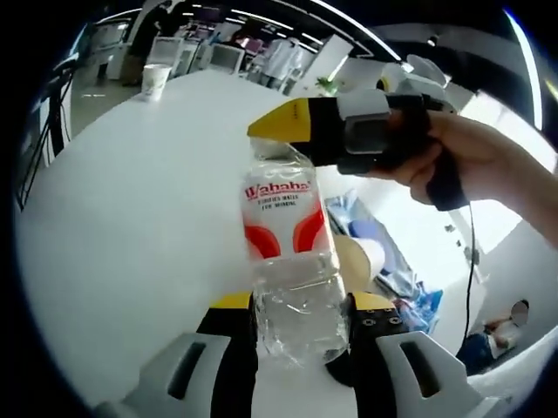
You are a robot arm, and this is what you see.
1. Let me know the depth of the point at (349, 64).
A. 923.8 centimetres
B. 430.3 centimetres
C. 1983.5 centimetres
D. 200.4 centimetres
B
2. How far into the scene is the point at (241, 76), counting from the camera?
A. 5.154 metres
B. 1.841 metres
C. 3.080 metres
B
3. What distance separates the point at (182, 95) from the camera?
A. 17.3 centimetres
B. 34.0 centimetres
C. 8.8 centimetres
B
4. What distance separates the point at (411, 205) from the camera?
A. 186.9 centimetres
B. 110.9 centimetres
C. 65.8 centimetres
C
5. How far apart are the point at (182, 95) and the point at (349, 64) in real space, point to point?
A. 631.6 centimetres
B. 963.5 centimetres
A
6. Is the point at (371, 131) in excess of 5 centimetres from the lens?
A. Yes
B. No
A
